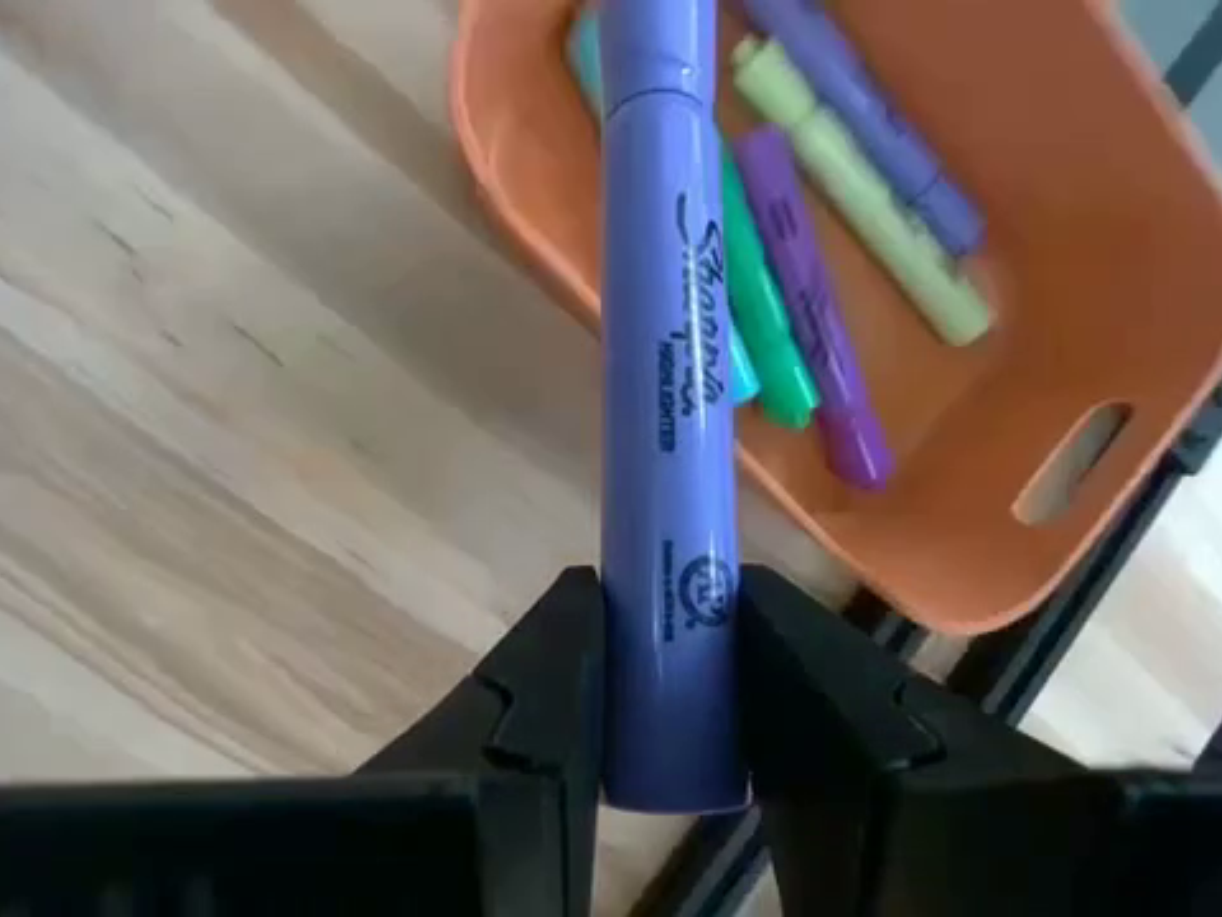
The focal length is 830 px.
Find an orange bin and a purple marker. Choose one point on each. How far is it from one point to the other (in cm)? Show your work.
Orange bin: pixel (1088, 243), depth ≈ 25.8 cm
Purple marker: pixel (655, 383), depth ≈ 9.9 cm
Offset across the image ≈ 15.9 cm
Depth offset = 25.8 - 9.9 = 15.9 cm
Total distance = √(offset across the image² + depth offset²) = √(15.9² + 15.9²) = 22.5 cm
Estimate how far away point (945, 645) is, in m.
0.30
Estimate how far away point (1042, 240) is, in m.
0.27
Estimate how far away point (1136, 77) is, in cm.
21.6
